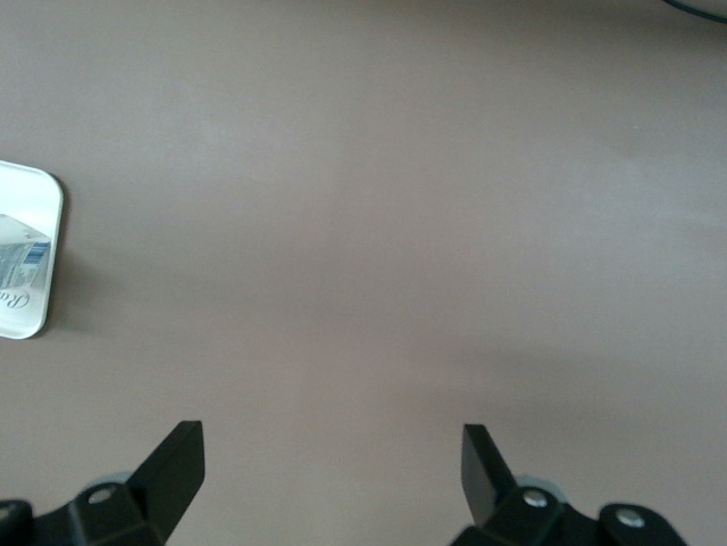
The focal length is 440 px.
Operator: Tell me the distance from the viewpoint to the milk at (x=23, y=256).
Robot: 55.5 cm
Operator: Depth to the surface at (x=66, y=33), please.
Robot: 53.1 cm
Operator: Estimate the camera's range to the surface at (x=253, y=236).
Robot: 56.0 cm
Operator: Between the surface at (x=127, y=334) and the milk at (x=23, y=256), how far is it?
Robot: 16.2 cm
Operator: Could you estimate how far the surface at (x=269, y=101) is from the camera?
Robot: 54.0 cm
